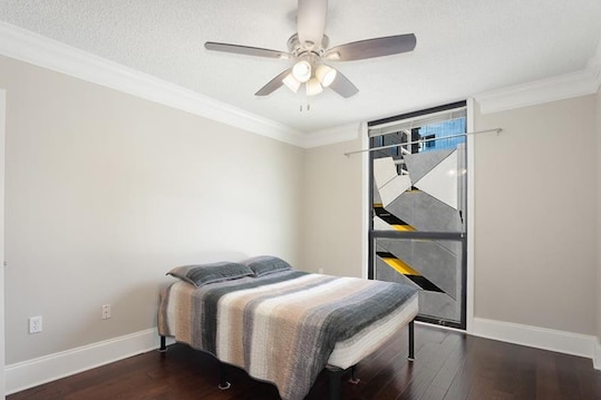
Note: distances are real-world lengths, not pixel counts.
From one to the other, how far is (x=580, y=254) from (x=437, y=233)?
122 cm

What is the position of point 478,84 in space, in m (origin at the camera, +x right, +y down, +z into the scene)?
(1.72, -1.11, 3.12)

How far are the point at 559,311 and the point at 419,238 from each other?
4.60ft

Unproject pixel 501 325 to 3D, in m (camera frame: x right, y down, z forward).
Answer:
(2.01, 1.27, 3.15)

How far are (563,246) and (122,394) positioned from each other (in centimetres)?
385

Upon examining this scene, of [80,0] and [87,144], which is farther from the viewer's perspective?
[87,144]

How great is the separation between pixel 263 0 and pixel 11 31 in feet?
5.84

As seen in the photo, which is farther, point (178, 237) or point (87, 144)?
point (178, 237)

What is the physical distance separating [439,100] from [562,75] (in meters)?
1.01

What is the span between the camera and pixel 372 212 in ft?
13.8

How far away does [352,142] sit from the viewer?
4.34 metres

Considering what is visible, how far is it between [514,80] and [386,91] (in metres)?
1.16

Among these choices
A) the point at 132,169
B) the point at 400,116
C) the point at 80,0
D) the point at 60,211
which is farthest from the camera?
the point at 400,116

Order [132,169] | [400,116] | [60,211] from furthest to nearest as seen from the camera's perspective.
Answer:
[400,116] → [132,169] → [60,211]

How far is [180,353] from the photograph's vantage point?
2.71 m

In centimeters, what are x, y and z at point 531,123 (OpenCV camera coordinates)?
(225, -75, 317)

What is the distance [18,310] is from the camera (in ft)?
6.81

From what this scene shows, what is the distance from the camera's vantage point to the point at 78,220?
2403 millimetres

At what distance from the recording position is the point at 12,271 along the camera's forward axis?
2066mm

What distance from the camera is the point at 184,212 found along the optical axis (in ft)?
10.3

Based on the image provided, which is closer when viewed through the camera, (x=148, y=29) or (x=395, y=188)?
(x=148, y=29)

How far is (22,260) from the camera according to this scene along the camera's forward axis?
2114 mm

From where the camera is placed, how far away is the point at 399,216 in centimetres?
397
